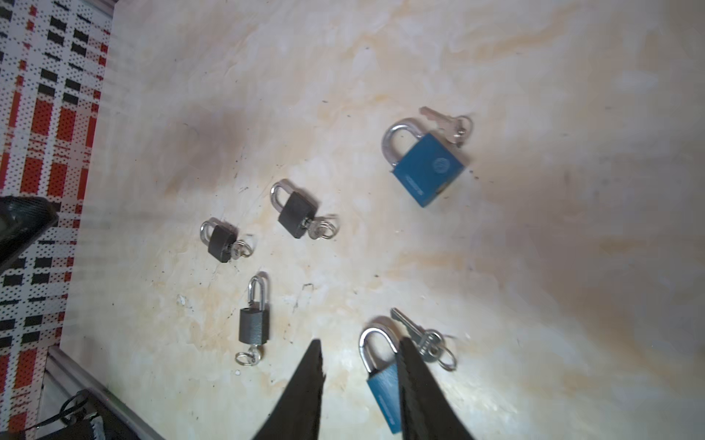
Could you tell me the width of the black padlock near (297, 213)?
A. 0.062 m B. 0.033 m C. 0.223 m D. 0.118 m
B. 0.033 m
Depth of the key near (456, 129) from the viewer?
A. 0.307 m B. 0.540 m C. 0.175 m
C. 0.175 m
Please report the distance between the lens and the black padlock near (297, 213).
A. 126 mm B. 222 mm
B. 222 mm
